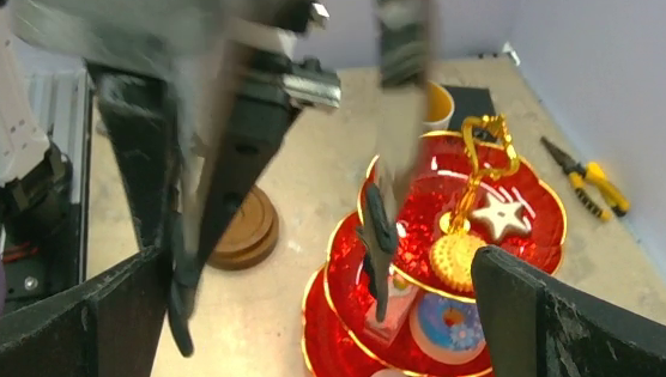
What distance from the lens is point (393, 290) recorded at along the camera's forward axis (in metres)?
0.452

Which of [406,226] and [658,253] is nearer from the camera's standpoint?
[406,226]

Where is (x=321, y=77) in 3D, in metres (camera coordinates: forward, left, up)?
(0.172, 0.004, 0.036)

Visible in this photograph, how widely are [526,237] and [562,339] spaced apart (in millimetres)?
326

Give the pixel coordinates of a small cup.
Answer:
(439, 103)

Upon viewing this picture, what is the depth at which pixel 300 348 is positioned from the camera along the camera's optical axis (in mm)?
571

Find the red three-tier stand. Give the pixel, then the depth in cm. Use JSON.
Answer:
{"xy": [410, 314], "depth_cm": 45.4}

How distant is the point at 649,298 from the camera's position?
65.0 cm

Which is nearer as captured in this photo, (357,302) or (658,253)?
(357,302)

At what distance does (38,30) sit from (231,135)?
0.232ft

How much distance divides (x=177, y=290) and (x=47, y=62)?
739 mm

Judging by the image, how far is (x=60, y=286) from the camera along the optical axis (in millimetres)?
579

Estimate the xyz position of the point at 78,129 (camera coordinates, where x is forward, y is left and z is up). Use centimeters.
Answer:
(73.8, 36.4, 8.3)

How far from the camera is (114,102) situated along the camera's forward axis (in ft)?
0.493

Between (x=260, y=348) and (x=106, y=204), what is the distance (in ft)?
0.935

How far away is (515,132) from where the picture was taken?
82.3 centimetres

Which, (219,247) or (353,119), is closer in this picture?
(219,247)

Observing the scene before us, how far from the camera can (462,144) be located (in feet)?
1.449

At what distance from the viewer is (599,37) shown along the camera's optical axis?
76.8 centimetres
